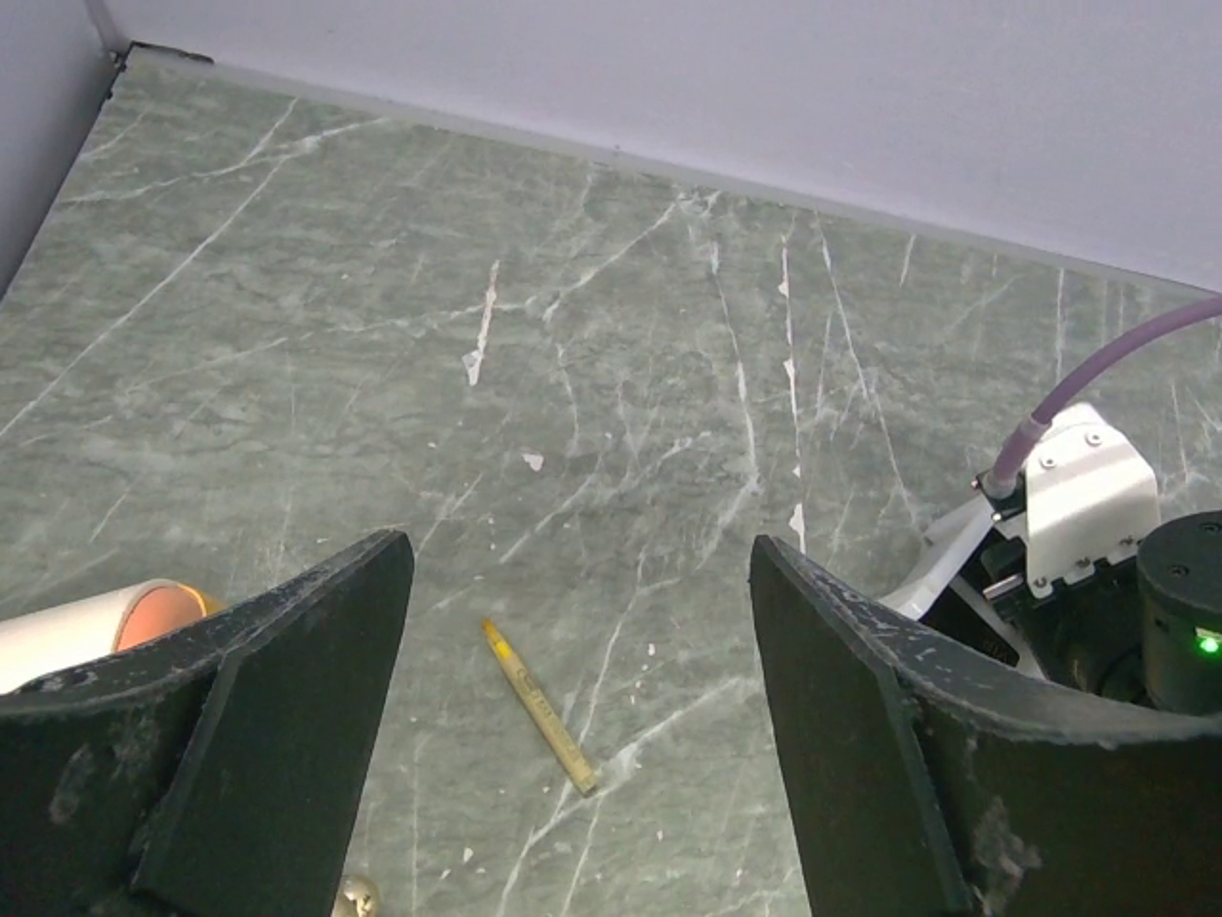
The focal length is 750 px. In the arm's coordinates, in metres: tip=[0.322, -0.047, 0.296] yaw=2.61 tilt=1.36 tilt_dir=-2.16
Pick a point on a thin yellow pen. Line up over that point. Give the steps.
Thin yellow pen: pixel (516, 669)
Where the gripper would land: (490, 743)
Gap right in the picture ≈ 0.010 m
Gap up in the picture ≈ 0.037 m
Picture right, in the arm's axes = (cos(yaw), sin(yaw)) = (cos(2.61), sin(2.61)) = (-0.862, 0.507)
Picture up, in the arm's axes = (-sin(yaw), cos(yaw)) = (-0.507, -0.862)
Move = gap right × picture right + gap up × picture up = 0.010 × (-0.862, 0.507) + 0.037 × (-0.507, -0.862) = (-0.027, -0.027) m
Target = tip + move = (0.322, -0.047) + (-0.027, -0.027) = (0.295, -0.074) m
Length of the move = √((-0.027)² + (-0.027)²) = 0.038 m
Lined up to begin with (within 0.02 m)? 0.038 ≥ 0.02, so no
